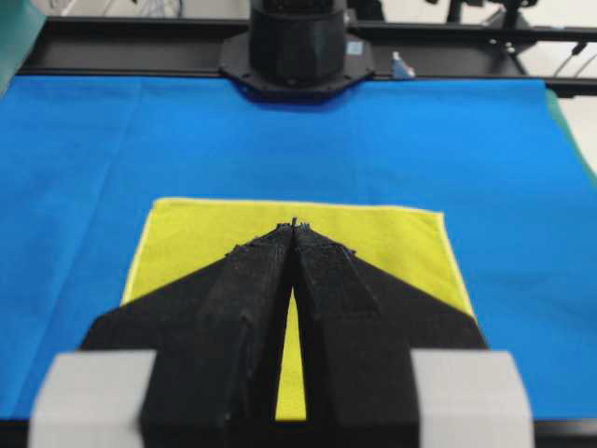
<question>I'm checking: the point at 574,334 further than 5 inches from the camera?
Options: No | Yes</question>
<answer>No</answer>
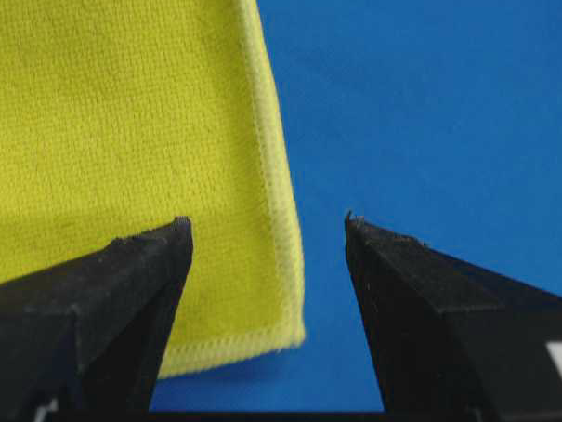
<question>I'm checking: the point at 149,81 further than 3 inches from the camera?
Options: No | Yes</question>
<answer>Yes</answer>
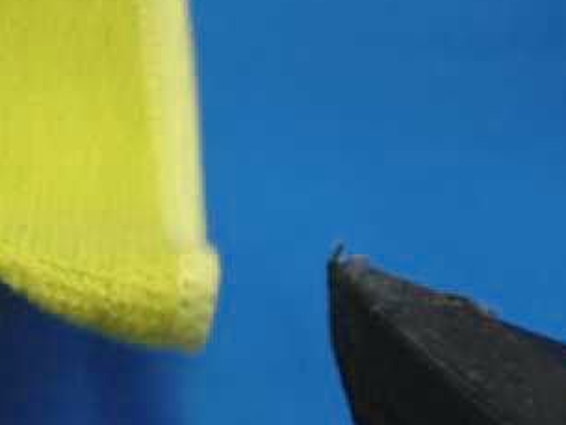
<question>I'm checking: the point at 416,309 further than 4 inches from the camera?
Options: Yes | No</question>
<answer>Yes</answer>
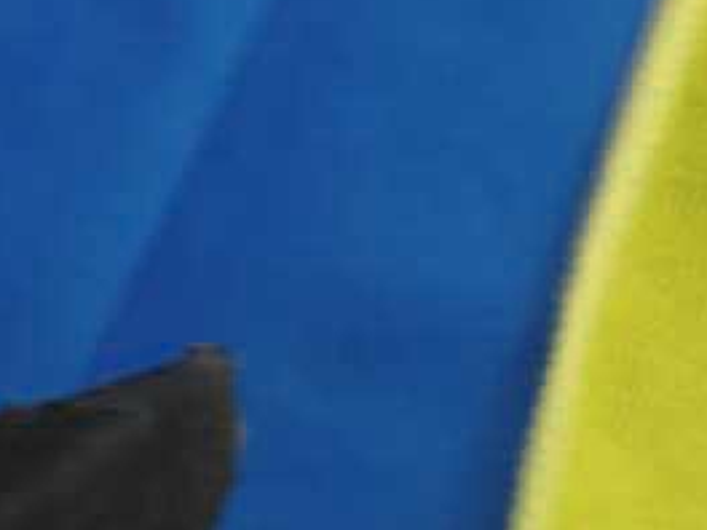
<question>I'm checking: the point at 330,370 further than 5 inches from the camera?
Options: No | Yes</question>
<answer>Yes</answer>
